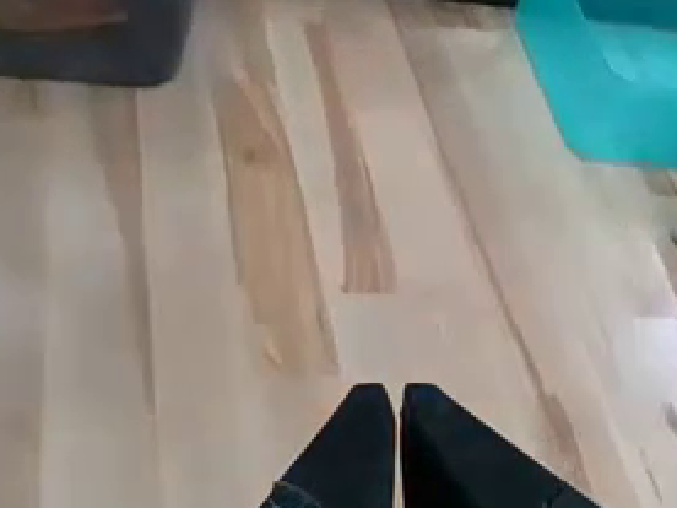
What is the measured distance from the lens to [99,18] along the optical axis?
440mm

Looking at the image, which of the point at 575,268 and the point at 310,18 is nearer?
the point at 575,268

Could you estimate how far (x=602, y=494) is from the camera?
36.8 centimetres

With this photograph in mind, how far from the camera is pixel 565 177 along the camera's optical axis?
519 mm

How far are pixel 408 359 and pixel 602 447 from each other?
104mm

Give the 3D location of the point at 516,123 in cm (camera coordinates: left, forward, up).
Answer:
(-12.1, 54.5, 8.8)

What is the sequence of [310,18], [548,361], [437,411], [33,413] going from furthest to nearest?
[310,18]
[548,361]
[33,413]
[437,411]

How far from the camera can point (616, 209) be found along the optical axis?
1.674 feet

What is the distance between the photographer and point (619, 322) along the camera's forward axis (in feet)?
1.459

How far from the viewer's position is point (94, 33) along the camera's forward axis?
0.446 metres

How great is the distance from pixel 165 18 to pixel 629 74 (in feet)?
1.199

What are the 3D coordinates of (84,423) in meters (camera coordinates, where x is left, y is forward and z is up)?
(0.107, 0.331, -0.071)

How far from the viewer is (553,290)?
44.9 centimetres

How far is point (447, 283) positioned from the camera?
43.3 centimetres

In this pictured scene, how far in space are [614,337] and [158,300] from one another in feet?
0.809

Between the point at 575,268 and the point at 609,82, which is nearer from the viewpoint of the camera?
the point at 575,268

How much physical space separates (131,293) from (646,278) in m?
0.299

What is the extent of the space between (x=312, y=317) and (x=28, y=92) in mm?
213

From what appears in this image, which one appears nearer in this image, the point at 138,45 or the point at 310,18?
the point at 138,45

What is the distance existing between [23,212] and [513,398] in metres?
0.261

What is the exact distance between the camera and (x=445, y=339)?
0.407 m

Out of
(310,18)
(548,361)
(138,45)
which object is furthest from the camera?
(310,18)

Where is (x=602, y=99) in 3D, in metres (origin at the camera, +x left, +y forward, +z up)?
(-0.168, 0.511, 0.098)
